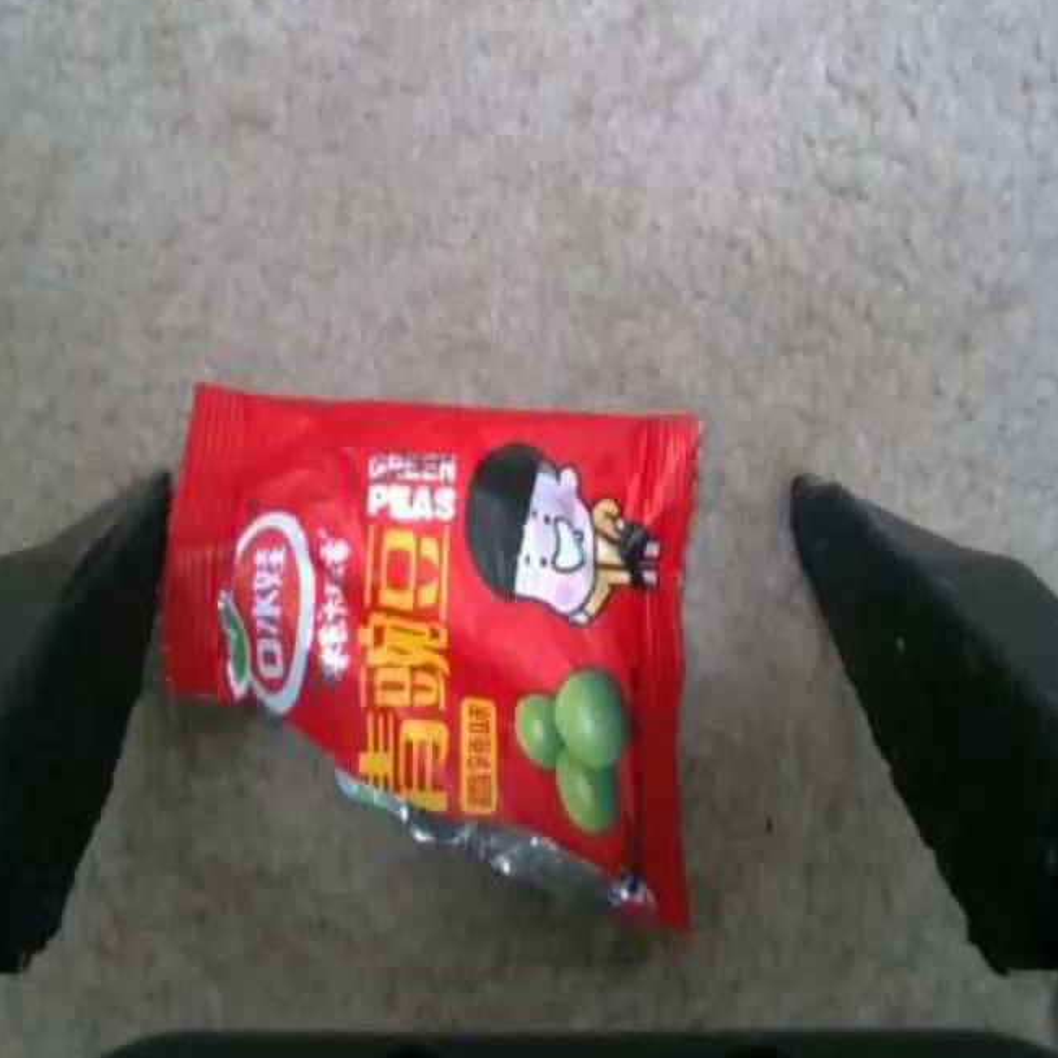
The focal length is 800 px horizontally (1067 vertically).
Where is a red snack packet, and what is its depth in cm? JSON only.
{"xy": [437, 587], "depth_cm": 11.7}
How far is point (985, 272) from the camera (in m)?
0.12
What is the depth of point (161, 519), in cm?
12.0
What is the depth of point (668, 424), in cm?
12.2
